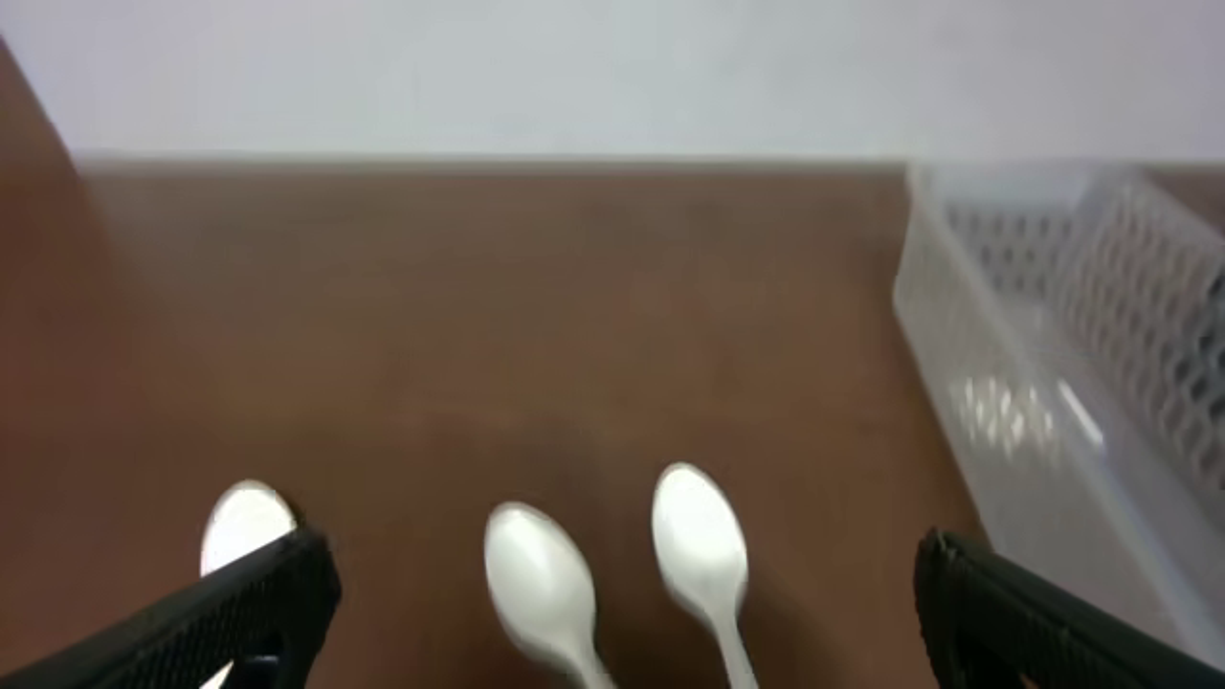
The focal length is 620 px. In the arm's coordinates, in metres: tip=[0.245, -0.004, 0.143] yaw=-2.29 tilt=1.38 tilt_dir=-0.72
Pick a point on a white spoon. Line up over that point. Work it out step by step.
White spoon: pixel (695, 527)
Going straight down, the gripper lands: below the picture
Gap right in the picture ≈ 0.034 m
Gap up in the picture ≈ 0.108 m
Picture right, in the arm's axes = (cos(yaw), sin(yaw)) = (cos(-2.29), sin(-2.29)) = (-0.659, -0.752)
Picture up, in the arm's axes = (-sin(yaw), cos(yaw)) = (0.752, -0.659)
Move = gap right × picture right + gap up × picture up = 0.034 × (-0.659, -0.752) + 0.108 × (0.752, -0.659) = (0.059, -0.097) m
Goal = tip + move = (0.245, -0.004) + (0.059, -0.097) = (0.304, -0.101) m
Distance to move = √(0.059² + (-0.097)²) = 0.114 m
Lined up before moving (within 0.02 m)? 0.114 ≥ 0.02, so no
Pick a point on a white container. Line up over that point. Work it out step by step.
White container: pixel (1061, 286)
Going straight down, the gripper lands: below the picture
Gap right in the picture ≈ 0.281 m
Gap up in the picture ≈ 0.280 m
Picture right, in the arm's axes = (cos(yaw), sin(yaw)) = (cos(-2.29), sin(-2.29)) = (-0.659, -0.752)
Picture up, in the arm's axes = (-sin(yaw), cos(yaw)) = (0.752, -0.659)
Move = gap right × picture right + gap up × picture up = 0.281 × (-0.659, -0.752) + 0.280 × (0.752, -0.659) = (0.025, -0.396) m
Goal = tip + move = (0.245, -0.004) + (0.025, -0.396) = (0.270, -0.400) m
Distance to move = √(0.025² + (-0.396)²) = 0.397 m
Lined up before moving (within 0.02 m)? 0.397 ≥ 0.02, so no
